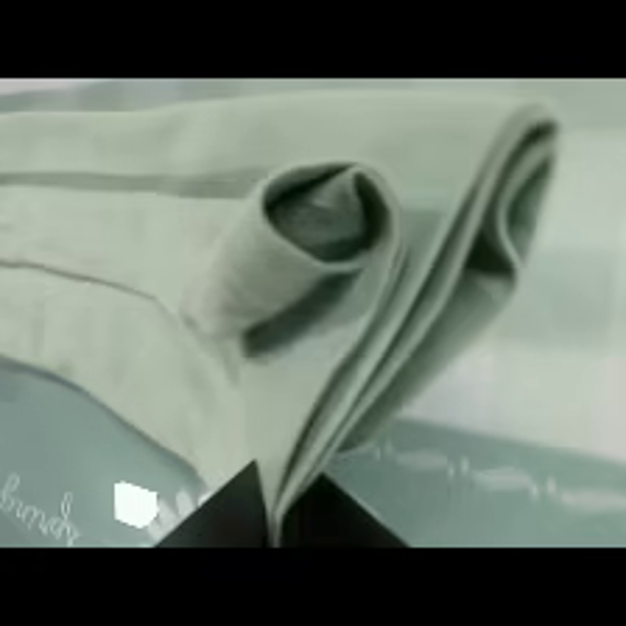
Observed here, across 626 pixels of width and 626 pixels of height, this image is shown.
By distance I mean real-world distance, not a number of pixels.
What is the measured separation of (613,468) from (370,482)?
0.105 m

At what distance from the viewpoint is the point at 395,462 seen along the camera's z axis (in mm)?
296

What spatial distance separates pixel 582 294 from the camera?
9.07 inches

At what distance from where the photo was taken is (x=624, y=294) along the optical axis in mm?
222

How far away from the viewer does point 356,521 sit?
14.4 centimetres

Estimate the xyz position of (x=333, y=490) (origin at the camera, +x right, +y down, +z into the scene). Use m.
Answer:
(0.016, 0.036, 0.163)

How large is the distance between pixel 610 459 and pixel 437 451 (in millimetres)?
68

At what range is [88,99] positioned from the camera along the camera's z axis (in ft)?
1.157

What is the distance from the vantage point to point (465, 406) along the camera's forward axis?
271mm

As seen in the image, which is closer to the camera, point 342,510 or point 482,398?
point 342,510

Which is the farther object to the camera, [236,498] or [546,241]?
[546,241]

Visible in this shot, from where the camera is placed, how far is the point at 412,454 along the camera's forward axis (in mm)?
290

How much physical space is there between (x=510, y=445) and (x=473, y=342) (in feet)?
0.148

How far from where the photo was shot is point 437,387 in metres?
0.276

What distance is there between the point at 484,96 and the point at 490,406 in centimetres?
12.1

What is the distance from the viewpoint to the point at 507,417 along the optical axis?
0.261m

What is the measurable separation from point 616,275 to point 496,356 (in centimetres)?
5.4

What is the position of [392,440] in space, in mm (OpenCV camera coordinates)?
(56, 42, 294)

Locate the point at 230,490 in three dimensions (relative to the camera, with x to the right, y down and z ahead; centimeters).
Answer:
(-1.0, 3.6, 16.1)

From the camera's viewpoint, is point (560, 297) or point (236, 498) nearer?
point (236, 498)
